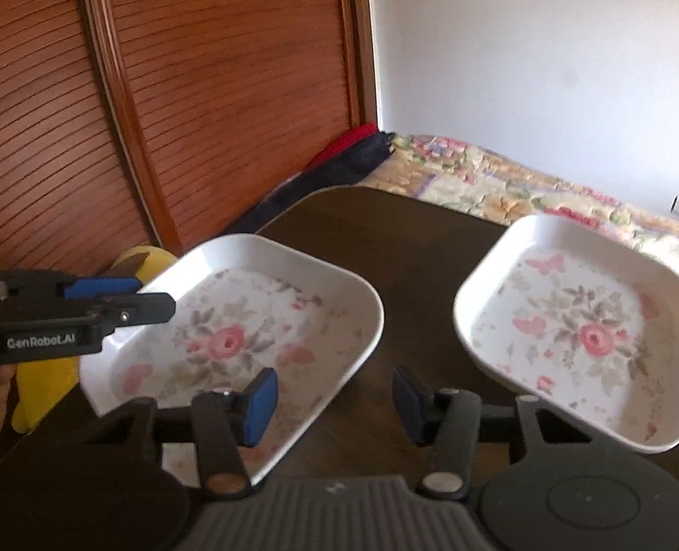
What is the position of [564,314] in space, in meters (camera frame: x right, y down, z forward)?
(0.133, 0.022, 0.187)

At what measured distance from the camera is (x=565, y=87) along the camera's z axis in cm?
127.0

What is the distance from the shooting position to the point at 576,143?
1.397 meters

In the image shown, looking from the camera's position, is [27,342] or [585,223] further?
[585,223]

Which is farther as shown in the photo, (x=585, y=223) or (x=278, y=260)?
(x=585, y=223)

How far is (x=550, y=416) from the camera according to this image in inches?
2.93

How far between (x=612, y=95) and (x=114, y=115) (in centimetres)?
178.3

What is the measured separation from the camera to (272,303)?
22.2 cm

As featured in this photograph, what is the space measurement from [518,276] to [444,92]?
5.843 feet

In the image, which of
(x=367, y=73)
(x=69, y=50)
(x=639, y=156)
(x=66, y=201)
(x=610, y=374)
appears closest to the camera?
(x=610, y=374)

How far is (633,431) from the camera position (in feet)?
0.402

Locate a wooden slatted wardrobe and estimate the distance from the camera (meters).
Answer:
(61, 112), 0.432 meters

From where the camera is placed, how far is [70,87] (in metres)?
0.425

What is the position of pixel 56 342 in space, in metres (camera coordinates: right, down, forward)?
(-0.136, 0.031, 0.136)

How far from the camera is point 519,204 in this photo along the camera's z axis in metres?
0.886

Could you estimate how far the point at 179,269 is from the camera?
235mm

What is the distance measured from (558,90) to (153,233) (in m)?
1.687

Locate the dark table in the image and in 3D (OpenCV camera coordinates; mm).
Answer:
[409, 241], at (48, -23, 250)

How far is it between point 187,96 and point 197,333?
580mm
